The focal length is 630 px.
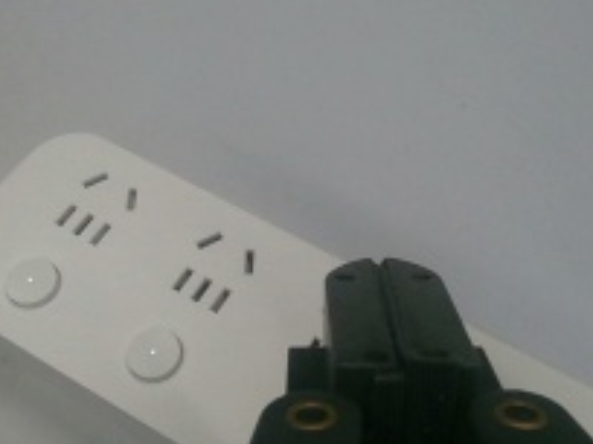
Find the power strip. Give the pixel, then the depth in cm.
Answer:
[88, 274], 17.8 cm

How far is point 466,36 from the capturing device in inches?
10.67

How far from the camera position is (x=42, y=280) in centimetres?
17.5

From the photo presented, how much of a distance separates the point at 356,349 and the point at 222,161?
164mm

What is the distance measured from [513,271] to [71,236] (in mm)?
143

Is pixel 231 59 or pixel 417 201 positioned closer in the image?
pixel 417 201

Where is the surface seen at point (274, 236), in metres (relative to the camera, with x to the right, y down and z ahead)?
(-0.006, 0.004, 0.185)

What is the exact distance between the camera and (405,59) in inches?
10.37

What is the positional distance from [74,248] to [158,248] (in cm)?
2.4

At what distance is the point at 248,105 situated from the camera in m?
0.250

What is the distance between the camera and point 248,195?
22.9 cm

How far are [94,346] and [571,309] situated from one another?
5.97 inches

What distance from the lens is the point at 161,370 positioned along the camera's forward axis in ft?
0.532

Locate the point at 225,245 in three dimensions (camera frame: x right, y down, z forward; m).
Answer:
(-0.020, 0.007, 0.183)

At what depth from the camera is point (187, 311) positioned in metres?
0.172

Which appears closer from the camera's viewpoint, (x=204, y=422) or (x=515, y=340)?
(x=204, y=422)

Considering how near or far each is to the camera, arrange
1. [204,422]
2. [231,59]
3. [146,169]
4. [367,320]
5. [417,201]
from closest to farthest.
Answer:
[367,320], [204,422], [146,169], [417,201], [231,59]

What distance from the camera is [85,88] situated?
0.253 metres
